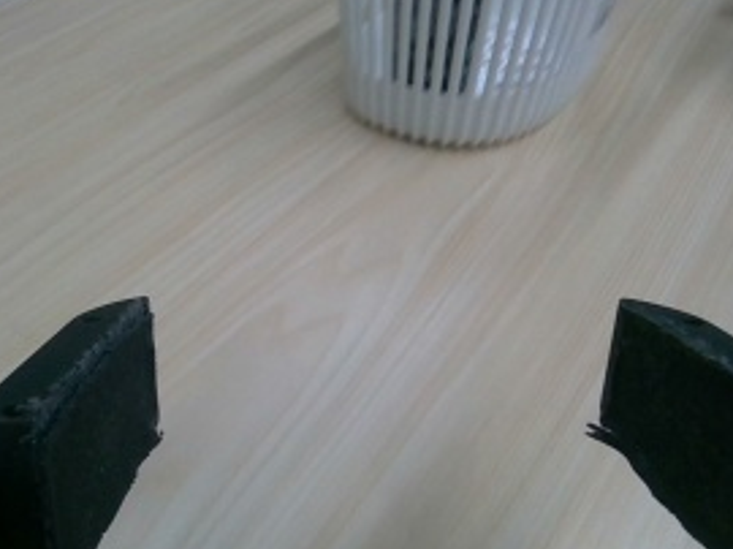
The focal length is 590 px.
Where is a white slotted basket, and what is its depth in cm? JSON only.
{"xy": [473, 39], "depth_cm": 24.2}
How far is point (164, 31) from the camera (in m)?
0.375
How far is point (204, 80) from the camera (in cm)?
33.6
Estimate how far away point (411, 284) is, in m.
0.236
